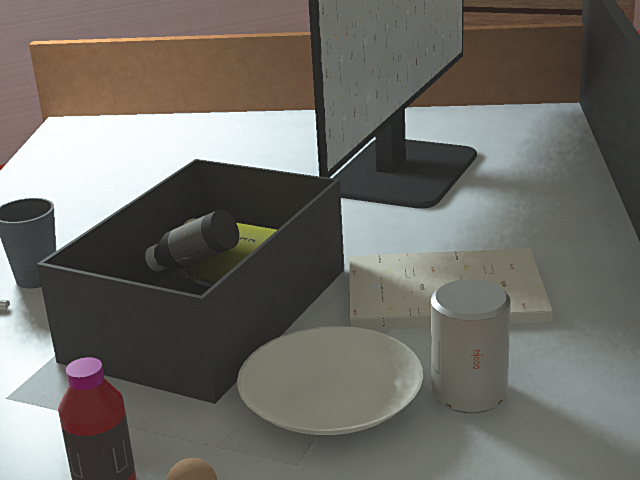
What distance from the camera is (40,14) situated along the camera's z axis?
147.98 inches

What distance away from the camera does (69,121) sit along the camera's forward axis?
1824 millimetres

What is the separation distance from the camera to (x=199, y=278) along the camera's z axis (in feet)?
3.989

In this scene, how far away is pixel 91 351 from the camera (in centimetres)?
108.8

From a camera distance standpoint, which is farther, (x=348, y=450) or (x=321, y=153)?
(x=321, y=153)

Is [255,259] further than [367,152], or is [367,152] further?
[367,152]

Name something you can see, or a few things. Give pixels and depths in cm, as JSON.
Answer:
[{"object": "monitor", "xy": [375, 93], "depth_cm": 137.8}, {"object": "bottle", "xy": [95, 425], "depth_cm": 87.6}]

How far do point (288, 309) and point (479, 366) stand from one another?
0.260 meters

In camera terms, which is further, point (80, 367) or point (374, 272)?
point (374, 272)

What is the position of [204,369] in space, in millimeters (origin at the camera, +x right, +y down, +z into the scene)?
(-113, 127, 1023)

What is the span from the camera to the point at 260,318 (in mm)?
1096

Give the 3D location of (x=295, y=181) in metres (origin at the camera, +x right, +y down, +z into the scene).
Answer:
(-0.029, -0.070, 1.245)

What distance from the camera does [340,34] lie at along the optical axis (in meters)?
1.250

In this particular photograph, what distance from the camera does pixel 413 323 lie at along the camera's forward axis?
1143 millimetres

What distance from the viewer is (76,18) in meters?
3.821

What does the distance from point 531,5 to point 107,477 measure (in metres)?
1.832

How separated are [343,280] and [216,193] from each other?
7.82 inches

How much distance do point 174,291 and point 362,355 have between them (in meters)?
0.210
